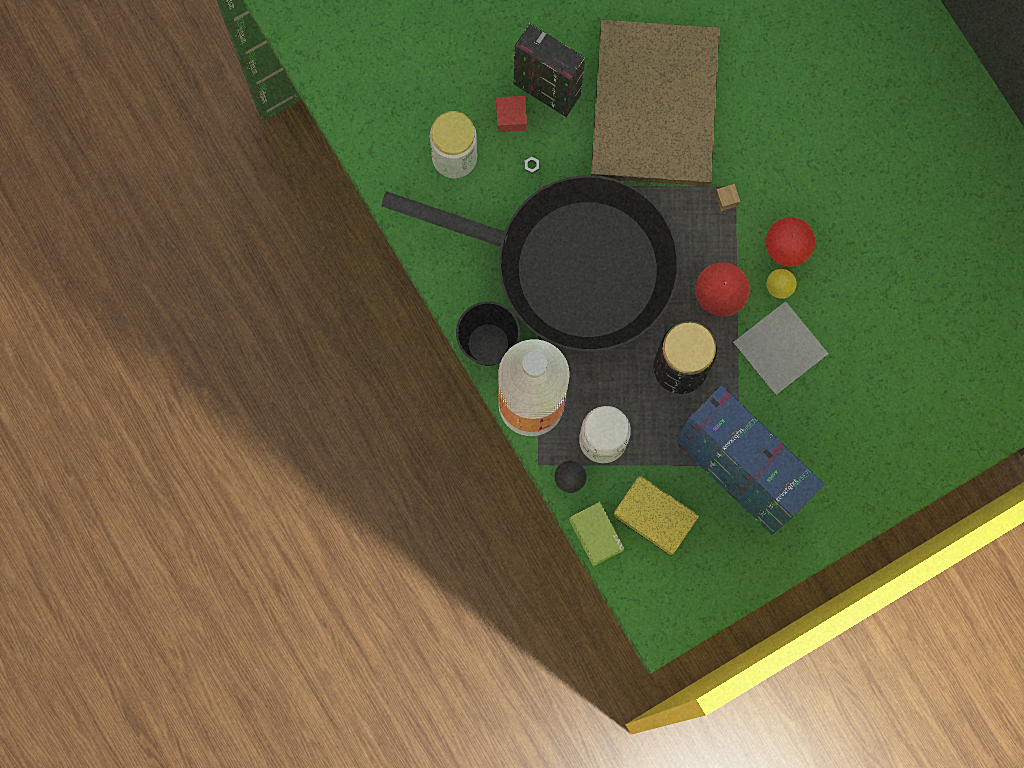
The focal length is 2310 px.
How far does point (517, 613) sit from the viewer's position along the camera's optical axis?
3982mm

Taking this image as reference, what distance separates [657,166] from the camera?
3.118 metres

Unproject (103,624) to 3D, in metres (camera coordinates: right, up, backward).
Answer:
(-0.702, -0.414, -3.975)

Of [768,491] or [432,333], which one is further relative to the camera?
[432,333]

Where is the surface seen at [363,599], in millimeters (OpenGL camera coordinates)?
(-256, -371, -3985)

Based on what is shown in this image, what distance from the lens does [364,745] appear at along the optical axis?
3944 millimetres

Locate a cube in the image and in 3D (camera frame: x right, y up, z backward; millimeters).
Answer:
(727, 197), at (290, 251, -3110)

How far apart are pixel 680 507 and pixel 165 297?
4.487 ft

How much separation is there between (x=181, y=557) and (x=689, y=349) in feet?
4.468

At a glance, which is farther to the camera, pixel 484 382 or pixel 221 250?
pixel 221 250

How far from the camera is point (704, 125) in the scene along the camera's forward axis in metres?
3.128

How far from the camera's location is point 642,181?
3.137 metres

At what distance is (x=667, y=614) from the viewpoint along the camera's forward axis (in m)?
3.044

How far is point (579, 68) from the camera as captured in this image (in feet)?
9.835

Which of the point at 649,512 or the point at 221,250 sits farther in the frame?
the point at 221,250

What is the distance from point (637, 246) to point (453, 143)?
297 millimetres

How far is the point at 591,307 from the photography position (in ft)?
10.190

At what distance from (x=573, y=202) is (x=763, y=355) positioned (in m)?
0.329

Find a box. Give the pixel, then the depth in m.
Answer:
[655, 102], 3.133 m
